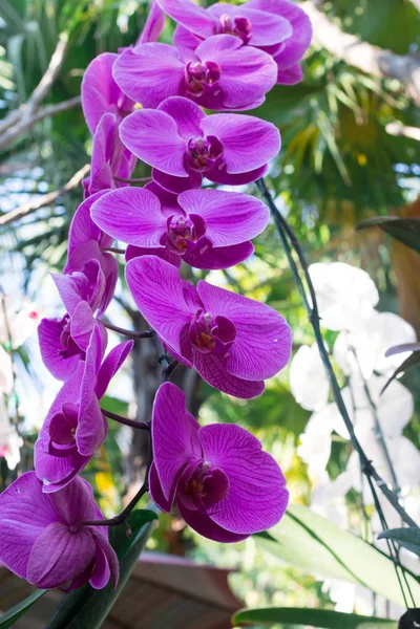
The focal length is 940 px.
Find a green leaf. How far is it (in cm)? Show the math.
Position in the image: (310, 617)
Edge pixels: (234, 615), (396, 624)
Apparent size = sqrt((396 - 234)**2 + (624 - 615)**2) = 162 px
Actual size ~ 10.8 cm
Distance = focal length * actual size / apparent size = 940 * 10.8 / 162 = 62.7 cm
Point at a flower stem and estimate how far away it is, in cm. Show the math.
Position in the image: (378, 427)
Edge pixels: (353, 347), (398, 493)
Apparent size = sqrt((398 - 353)**2 + (493 - 347)**2) = 153 px
Actual size ~ 11.7 cm
Distance = focal length * actual size / apparent size = 940 * 11.7 / 153 = 71.9 cm
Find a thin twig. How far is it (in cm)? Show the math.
Position in the image: (323, 351)
Edge pixels: (264, 181), (408, 524)
Apparent size = sqrt((408 - 264)**2 + (524 - 181)**2) = 372 px
Actual size ~ 22.7 cm
Distance = focal length * actual size / apparent size = 940 * 22.7 / 372 = 57.4 cm
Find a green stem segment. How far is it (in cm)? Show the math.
Position in the image: (128, 331)
Edge pixels: (102, 324), (153, 335)
Apparent size = sqrt((153 - 102)**2 + (335 - 324)**2) = 52 px
Actual size ~ 2.9 cm
Distance = focal length * actual size / apparent size = 940 * 2.9 / 52 = 52.4 cm
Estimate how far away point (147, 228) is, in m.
0.531
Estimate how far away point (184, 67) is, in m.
0.618
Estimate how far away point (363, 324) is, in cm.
79.0
